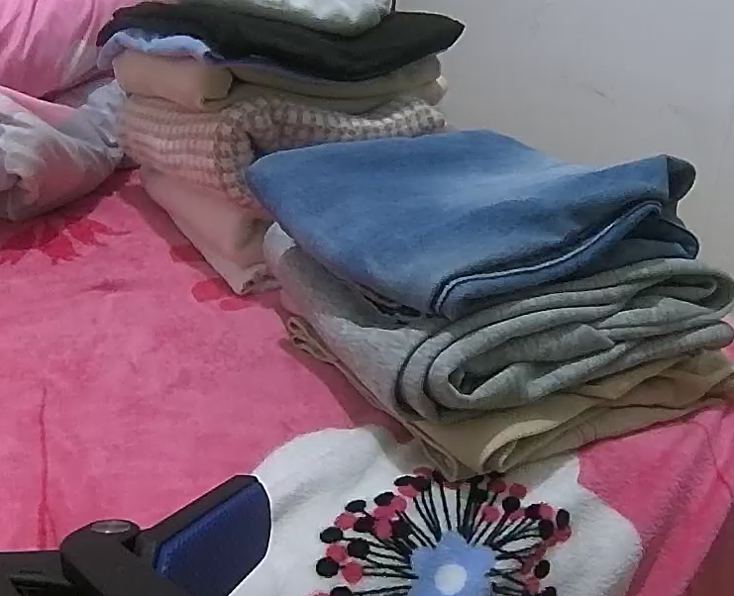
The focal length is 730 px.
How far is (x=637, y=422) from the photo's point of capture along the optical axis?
0.42 meters

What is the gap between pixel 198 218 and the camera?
0.63 meters

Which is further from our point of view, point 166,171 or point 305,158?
point 166,171

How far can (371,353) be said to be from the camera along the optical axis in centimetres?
37.6

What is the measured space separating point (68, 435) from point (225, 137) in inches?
9.61

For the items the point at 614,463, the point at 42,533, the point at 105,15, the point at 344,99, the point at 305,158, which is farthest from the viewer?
the point at 105,15

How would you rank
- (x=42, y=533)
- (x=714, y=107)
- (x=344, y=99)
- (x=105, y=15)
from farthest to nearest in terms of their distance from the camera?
(x=714, y=107) → (x=105, y=15) → (x=344, y=99) → (x=42, y=533)

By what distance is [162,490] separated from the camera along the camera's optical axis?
14.10 inches

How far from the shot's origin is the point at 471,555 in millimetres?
343

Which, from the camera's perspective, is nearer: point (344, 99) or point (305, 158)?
point (305, 158)

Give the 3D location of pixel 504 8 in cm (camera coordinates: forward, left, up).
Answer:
(174.5, -32.5, 73.1)

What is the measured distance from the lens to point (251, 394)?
1.462ft

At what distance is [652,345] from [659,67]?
1154 mm

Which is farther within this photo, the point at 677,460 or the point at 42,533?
the point at 677,460

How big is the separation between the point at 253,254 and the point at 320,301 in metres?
0.16

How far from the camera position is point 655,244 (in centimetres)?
42.5

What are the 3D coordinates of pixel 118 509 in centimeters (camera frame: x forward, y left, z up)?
(34.2, 12.6, -10.2)

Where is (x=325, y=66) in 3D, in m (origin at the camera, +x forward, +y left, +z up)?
(0.552, 0.036, 0.176)

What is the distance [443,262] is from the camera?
365 millimetres

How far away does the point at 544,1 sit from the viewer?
5.321 ft

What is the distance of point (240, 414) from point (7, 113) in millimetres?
410

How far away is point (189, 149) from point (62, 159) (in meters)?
0.19

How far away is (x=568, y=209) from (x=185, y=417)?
24.9cm
